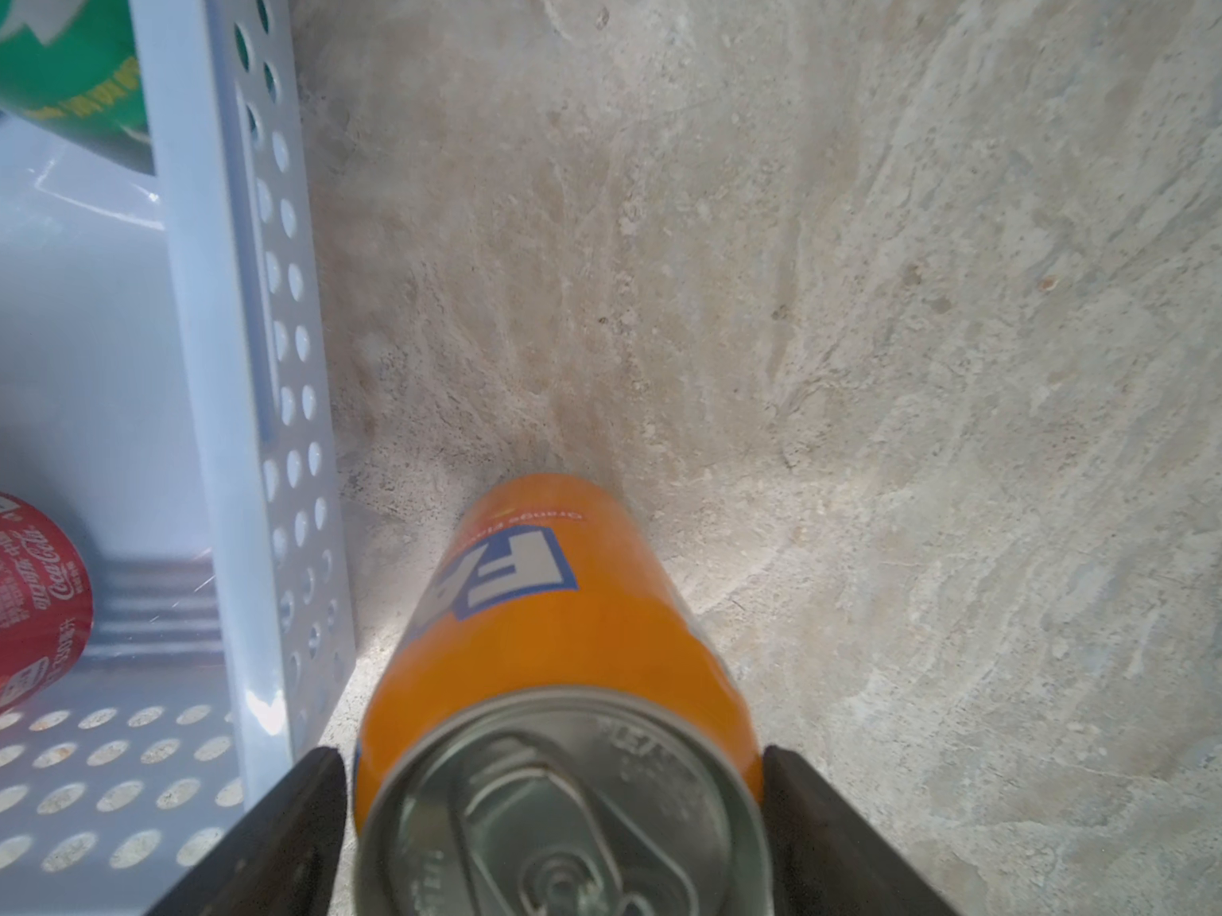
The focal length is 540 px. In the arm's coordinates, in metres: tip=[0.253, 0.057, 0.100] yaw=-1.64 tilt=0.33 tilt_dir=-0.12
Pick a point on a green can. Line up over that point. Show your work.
Green can: pixel (19, 32)
Going straight down, the gripper lands at: (552, 773)
Offset right in the image ~ -0.090 m
Offset up in the image ~ 0.117 m
Image right, in the arm's axes = (cos(yaw), sin(yaw)) = (cos(-1.64), sin(-1.64)) = (-0.069, -0.998)
Image up, in the arm's axes = (-sin(yaw), cos(yaw)) = (0.998, -0.069)
Move = offset right * image right + offset up * image up = -0.090 * (-0.069, -0.998) + 0.117 * (0.998, -0.069) = (0.123, 0.082) m
Goal = tip + move = (0.253, 0.057) + (0.123, 0.082) = (0.376, 0.139) m
Distance to move = sqrt(0.123**2 + 0.082**2) = 0.148 m
Lined up to begin with (within 0.02 m)? 0.148 >= 0.02, so no
